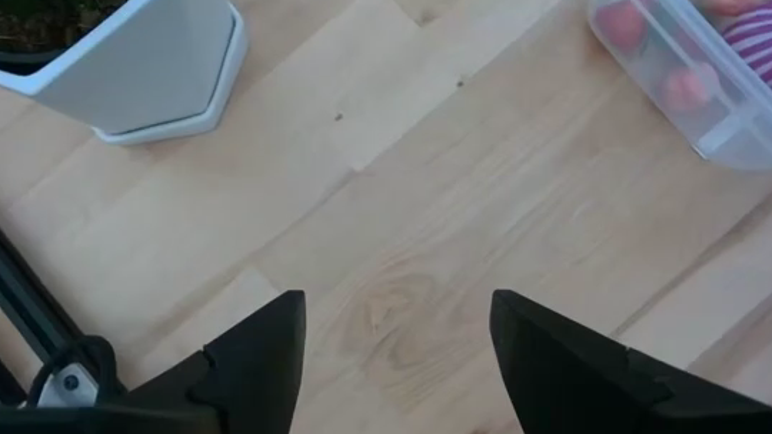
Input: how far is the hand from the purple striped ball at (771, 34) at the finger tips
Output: ~30.6 centimeters
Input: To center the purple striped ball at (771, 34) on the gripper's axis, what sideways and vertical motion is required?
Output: right: 22.7 centimeters, then up: 7.3 centimeters
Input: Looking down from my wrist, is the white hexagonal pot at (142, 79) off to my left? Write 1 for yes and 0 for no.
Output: 1
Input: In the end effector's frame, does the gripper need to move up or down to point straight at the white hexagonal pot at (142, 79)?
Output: up
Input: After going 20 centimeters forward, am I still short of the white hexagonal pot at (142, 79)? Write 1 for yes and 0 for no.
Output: 0
